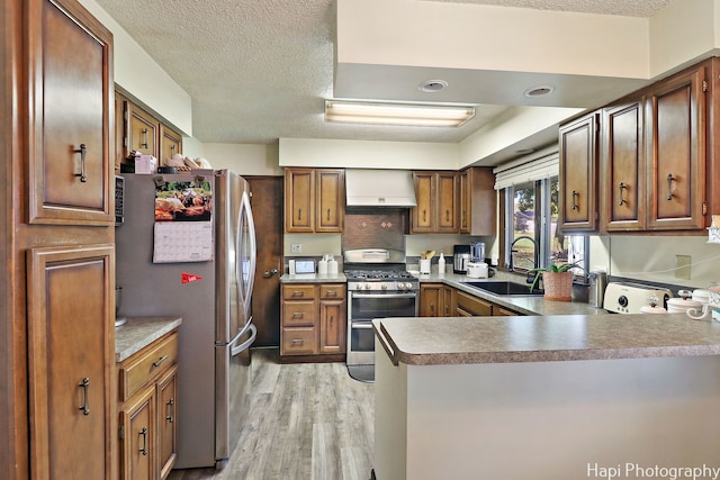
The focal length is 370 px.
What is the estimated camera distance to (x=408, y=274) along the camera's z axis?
13.5ft

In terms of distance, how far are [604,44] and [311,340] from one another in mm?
3294

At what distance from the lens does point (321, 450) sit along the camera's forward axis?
7.47 ft

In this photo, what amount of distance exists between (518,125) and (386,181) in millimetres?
1590

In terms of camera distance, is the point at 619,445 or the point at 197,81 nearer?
the point at 619,445

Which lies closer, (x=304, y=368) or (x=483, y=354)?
(x=483, y=354)

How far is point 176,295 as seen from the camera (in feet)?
6.67

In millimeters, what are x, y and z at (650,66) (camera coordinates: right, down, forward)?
(1368, -815, 1744)

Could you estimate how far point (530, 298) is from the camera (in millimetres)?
2660

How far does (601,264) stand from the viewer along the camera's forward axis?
2516mm

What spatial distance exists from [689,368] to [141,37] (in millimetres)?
2913

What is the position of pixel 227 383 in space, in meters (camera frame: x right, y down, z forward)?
(-0.75, 0.82, 2.11)

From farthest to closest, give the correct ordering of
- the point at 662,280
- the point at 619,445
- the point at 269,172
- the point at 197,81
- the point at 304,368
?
the point at 269,172 > the point at 304,368 > the point at 197,81 > the point at 662,280 > the point at 619,445

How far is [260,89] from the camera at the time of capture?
2664 mm

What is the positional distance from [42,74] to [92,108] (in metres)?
0.22

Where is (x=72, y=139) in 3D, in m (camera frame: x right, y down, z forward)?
(-0.81, -0.28, 1.05)

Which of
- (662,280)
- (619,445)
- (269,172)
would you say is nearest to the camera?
(619,445)

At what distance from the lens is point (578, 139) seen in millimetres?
2232

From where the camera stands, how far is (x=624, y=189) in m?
1.92

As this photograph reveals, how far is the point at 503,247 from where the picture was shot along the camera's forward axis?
13.2 ft

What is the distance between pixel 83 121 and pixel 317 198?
301 centimetres

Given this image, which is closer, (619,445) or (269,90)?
(619,445)

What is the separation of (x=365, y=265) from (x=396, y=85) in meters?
2.80
